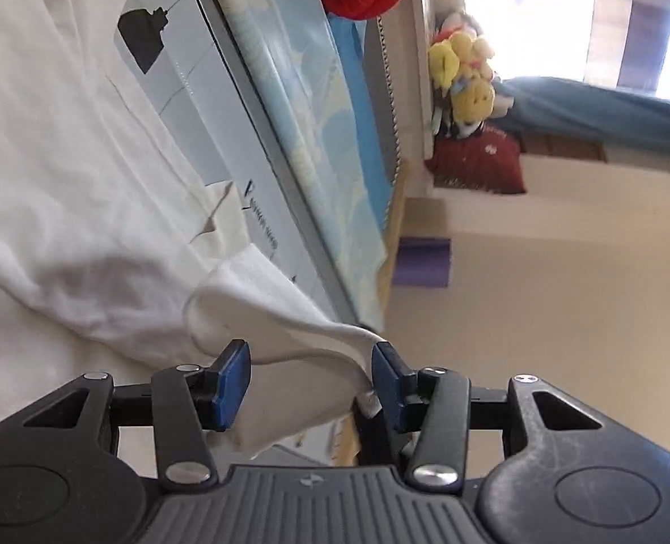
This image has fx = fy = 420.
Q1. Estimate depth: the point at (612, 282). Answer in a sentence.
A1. The z-distance from the camera to the point at (612, 282) is 147.1 cm.

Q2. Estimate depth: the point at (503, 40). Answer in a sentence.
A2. The z-distance from the camera to the point at (503, 40) is 178.5 cm.

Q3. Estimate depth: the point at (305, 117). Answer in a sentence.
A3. The z-distance from the camera to the point at (305, 117) is 62.4 cm.

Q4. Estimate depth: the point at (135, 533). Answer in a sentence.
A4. The z-distance from the camera to the point at (135, 533) is 4.5 cm.

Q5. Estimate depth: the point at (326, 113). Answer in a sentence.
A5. The z-distance from the camera to the point at (326, 113) is 71.6 cm.

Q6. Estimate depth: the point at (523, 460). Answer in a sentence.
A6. The z-distance from the camera to the point at (523, 460) is 6.3 cm.

